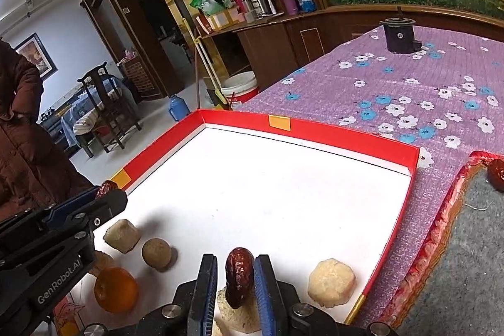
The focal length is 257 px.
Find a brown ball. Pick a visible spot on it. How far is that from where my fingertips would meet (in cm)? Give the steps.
Where the fingertips would meet: pixel (233, 266), depth: about 12.9 cm
Brown ball: pixel (157, 252), depth: about 17.3 cm
Forward = object depth - fingertip depth = 17.3 - 12.9 = 4.4 cm
Right of the fingertips: about -5.4 cm
Down from the fingertips: about 0.4 cm
Straight-line distance = sqrt(forward^2 + right^2 + down^2) = sqrt(4.4^2 + (-5.4)^2 + 0.4^2) = 7.0 cm
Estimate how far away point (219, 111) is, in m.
0.291
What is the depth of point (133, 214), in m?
0.244
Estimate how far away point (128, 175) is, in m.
0.273
